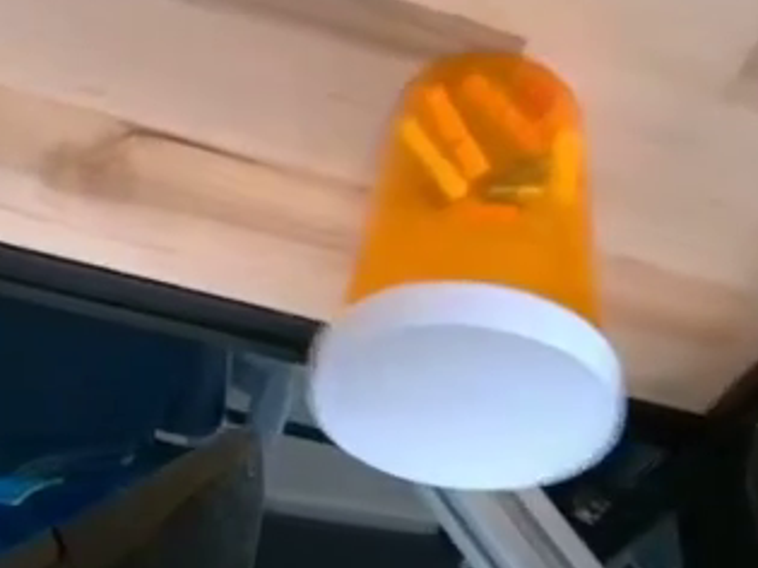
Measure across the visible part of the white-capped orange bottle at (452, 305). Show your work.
Physical span ≈ 8.0 cm
Opposite edges: (416, 80), (482, 486)
Span in pixels = √((482 − 416)² + (486 − 80)²) = 411 px
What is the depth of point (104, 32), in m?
0.16
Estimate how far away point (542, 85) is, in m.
0.15
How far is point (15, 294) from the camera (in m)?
0.23
